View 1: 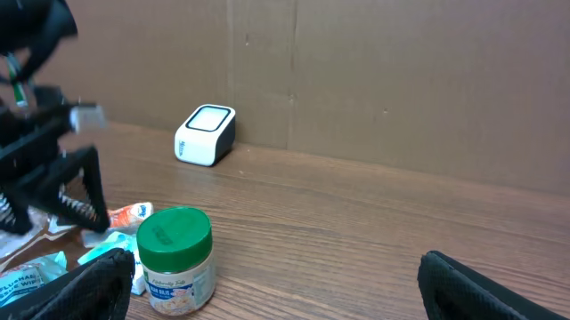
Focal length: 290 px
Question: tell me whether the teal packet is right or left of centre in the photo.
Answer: left

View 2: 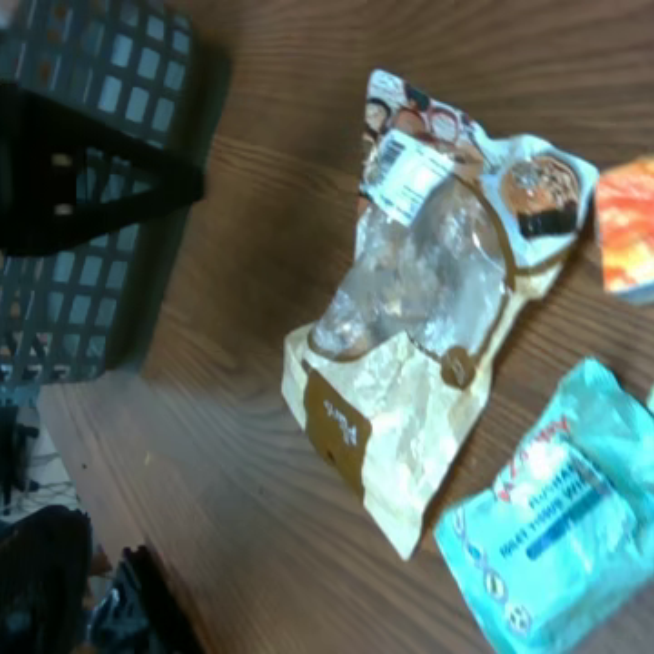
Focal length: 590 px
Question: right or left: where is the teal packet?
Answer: right

